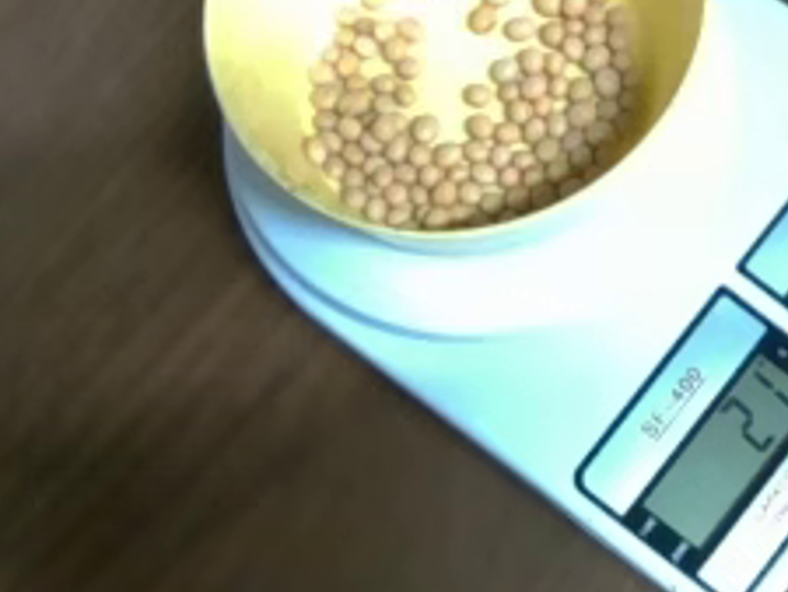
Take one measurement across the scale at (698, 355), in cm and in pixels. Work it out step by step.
Real span ≈ 15.1 cm
Opposite edges: (460, 426), (780, 1)
Span in the image = √((780 − 460)² + (426 − 1)²) = 532 px
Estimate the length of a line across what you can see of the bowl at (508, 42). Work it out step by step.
Real span ≈ 11.8 cm
Opposite edges: (206, 67), (705, 27)
Span in the image = √((705 − 206)² + (67 − 27)²) = 501 px
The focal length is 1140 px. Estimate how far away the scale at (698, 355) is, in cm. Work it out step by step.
Distance = focal length × real span / span in the image = 1140 × 15.1 / 532 = 32.4 cm
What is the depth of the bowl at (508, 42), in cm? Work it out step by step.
Distance = focal length × real span / span in the image = 1140 × 11.8 / 501 = 26.9 cm
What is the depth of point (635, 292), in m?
0.306
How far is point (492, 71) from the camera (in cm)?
29.8
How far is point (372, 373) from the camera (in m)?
0.333
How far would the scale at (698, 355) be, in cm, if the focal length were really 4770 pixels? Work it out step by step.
Distance = focal length × real span / span in the image = 4770 × 15.1 / 532 = 135.4 cm
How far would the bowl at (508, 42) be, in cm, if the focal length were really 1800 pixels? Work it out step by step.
Distance = focal length × real span / span in the image = 1800 × 11.8 / 501 = 42.4 cm
